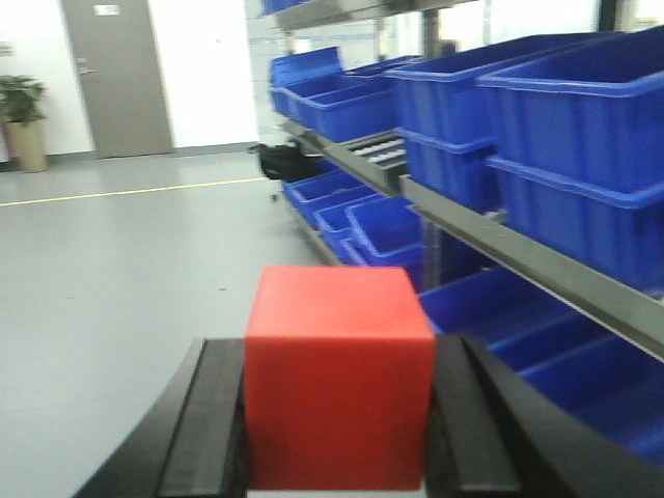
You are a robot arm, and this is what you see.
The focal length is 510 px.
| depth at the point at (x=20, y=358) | 2593 millimeters |
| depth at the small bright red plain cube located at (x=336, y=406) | 93 millimeters |
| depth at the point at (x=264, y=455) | 97 millimeters |
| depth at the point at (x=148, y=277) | 3411 millimeters |
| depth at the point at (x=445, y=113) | 1081 millimeters |
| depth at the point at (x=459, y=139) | 1076 millimeters |
